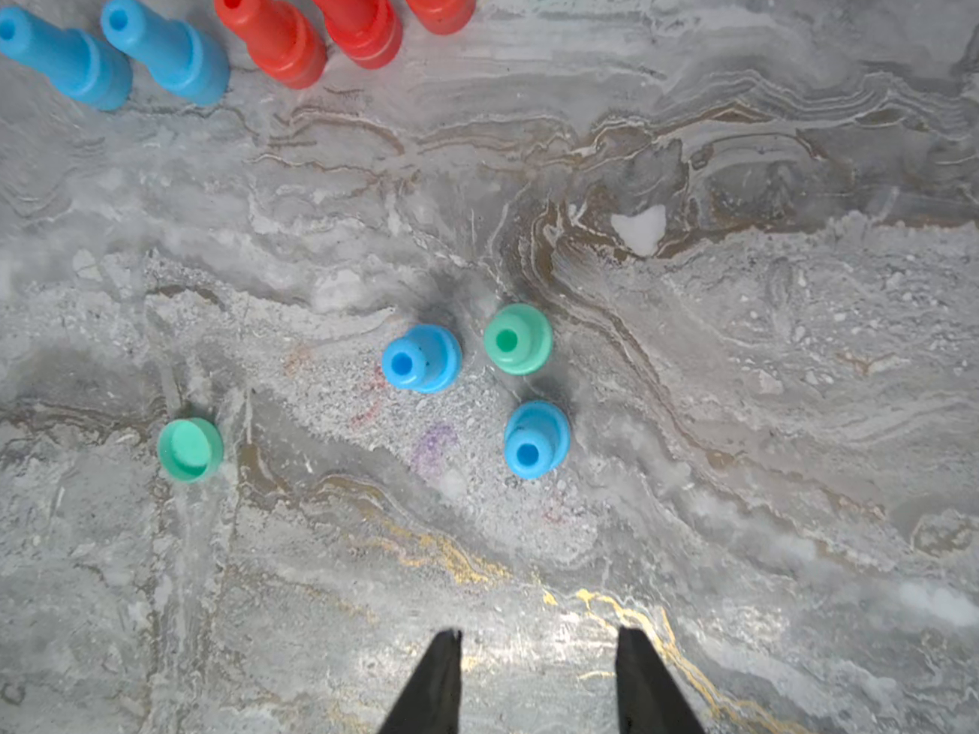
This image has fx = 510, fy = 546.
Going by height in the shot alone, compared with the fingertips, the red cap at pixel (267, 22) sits higher.
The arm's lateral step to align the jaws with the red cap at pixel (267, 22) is 101 millimeters left.
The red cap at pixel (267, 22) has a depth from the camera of 182 millimeters.
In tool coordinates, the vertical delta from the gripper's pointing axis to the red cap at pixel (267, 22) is 112 millimeters up.
